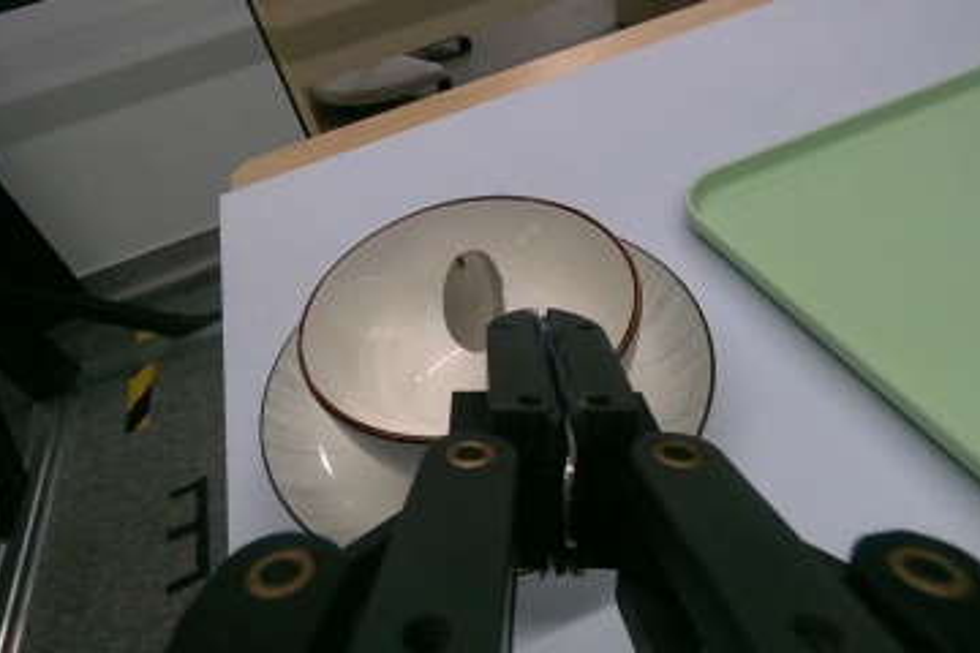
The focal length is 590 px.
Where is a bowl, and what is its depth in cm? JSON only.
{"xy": [393, 289], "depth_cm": 23.6}
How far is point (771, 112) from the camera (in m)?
0.375
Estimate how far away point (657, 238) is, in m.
0.310
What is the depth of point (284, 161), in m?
0.502
